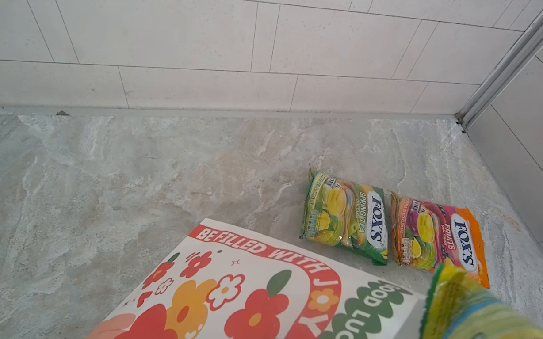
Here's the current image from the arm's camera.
distance from camera to the spot at <124, 10>?
472 millimetres
Work out how much farther the spot at <359, 21> lies from the camera than the bag at pixel <216, 315> does.
326 millimetres
Which sits closer to the camera, the spot at <534, 55> or the spot at <281, 3>, in this frame?
the spot at <281, 3>
Find the distance between the bag at pixel <216, 315> and the spot at <534, 55>.
773 millimetres
